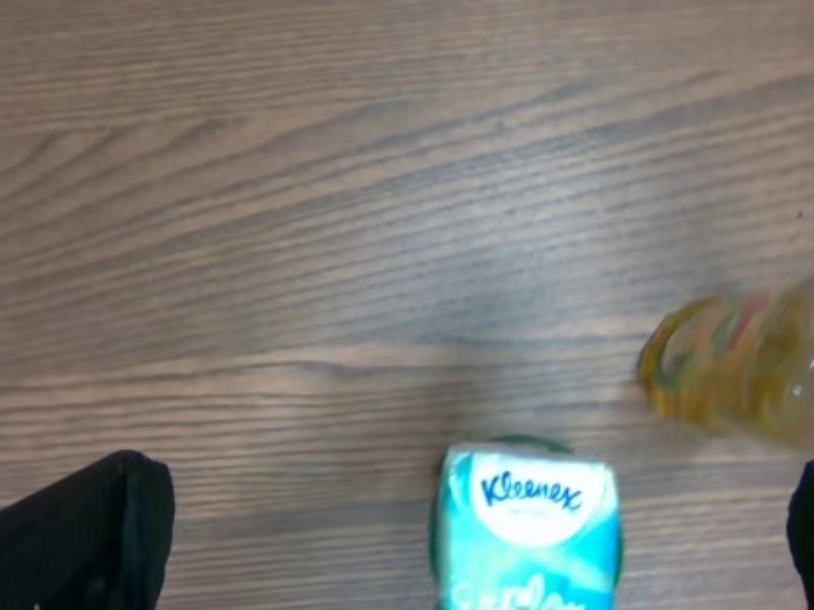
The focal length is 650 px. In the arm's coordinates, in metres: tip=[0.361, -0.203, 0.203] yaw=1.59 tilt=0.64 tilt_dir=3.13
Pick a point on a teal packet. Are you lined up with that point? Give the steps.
Teal packet: pixel (523, 539)
Spot straight below the gripper: (454, 417)
Error right in the image ≈ 0.019 m
Error up in the image ≈ -0.029 m
Image right, in the arm's axes = (cos(yaw), sin(yaw)) = (cos(1.59), sin(1.59)) = (-0.019, 1.000)
Image up, in the arm's axes = (-sin(yaw), cos(yaw)) = (-1.000, -0.019)
Move = error right · image right + error up · image up = 0.019 · (-0.019, 1.000) + (-0.029) · (-1.000, -0.019) = (0.029, 0.020) m
Goal = tip + move = (0.361, -0.203) + (0.029, 0.020) = (0.390, -0.183) m
Length of the move = √(0.029² + 0.020²) = 0.035 m
Lined up (within 0.02 m)? 0.035 ≥ 0.02, so no
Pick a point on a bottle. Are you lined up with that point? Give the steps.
Bottle: pixel (807, 363)
Spot straight below the gripper: (454, 417)
Error right in the image ≈ 0.091 m
Error up in the image ≈ 0.021 m
Image right, in the arm's axes = (cos(yaw), sin(yaw)) = (cos(1.59), sin(1.59)) = (-0.019, 1.000)
Image up, in the arm's axes = (-sin(yaw), cos(yaw)) = (-1.000, -0.019)
Move = error right · image right + error up · image up = 0.091 · (-0.019, 1.000) + 0.021 · (-1.000, -0.019) = (-0.023, 0.091) m
Goal = tip + move = (0.361, -0.203) + (-0.023, 0.091) = (0.338, -0.112) m
Length of the move = √((-0.023)² + 0.091²) = 0.094 m
Lined up (within 0.02 m)? 0.094 ≥ 0.02, so no
